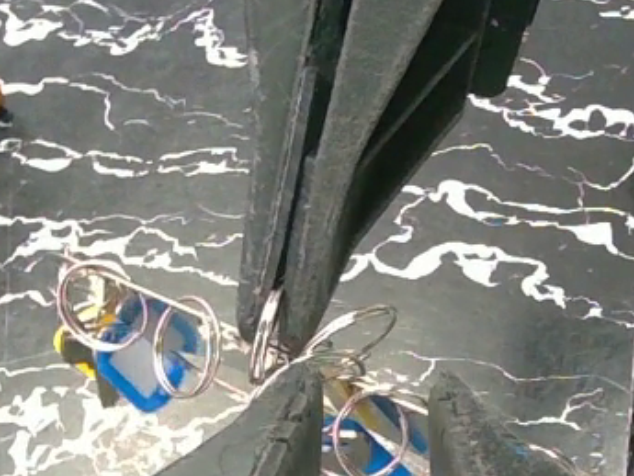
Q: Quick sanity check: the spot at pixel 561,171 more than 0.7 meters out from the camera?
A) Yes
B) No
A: B
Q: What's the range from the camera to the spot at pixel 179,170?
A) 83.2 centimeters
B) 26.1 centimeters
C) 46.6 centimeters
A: C
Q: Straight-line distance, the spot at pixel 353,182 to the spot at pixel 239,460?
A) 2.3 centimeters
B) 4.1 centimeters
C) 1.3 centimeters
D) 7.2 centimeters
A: D
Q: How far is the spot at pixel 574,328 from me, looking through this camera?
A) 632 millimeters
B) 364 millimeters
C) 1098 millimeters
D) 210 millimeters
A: B
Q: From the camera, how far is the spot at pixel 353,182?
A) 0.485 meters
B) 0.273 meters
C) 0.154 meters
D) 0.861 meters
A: C
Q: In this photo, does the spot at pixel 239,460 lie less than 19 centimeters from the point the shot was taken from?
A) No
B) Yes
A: B
